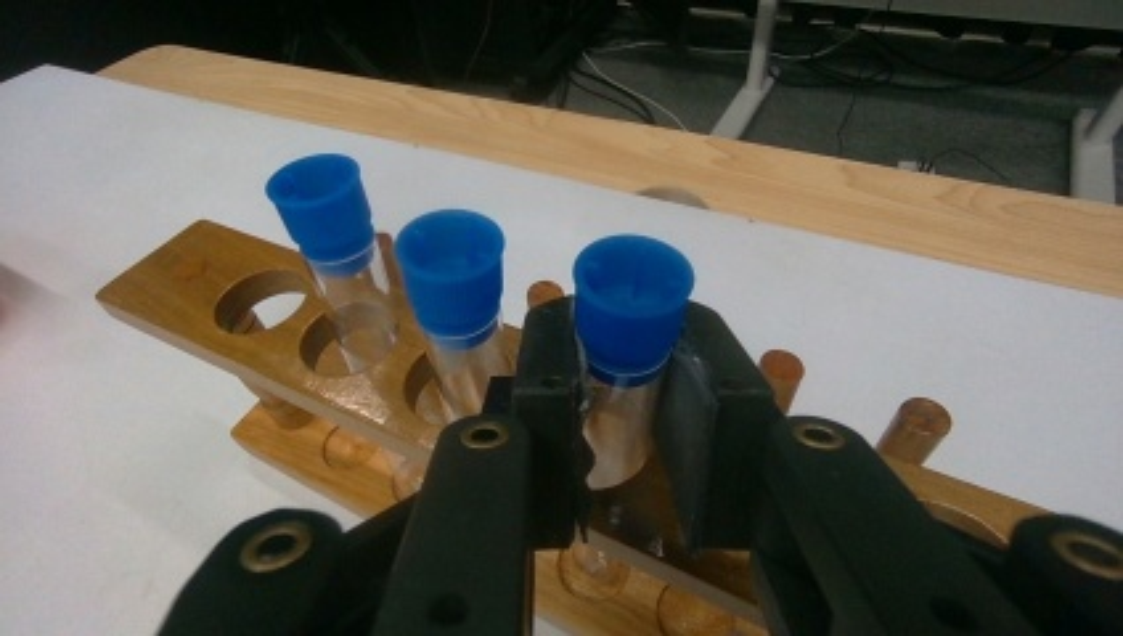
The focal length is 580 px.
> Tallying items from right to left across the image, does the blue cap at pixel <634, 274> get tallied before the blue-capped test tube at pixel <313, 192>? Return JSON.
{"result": "yes"}
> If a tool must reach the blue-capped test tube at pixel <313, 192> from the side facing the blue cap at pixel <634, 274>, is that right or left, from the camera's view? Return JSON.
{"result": "right"}
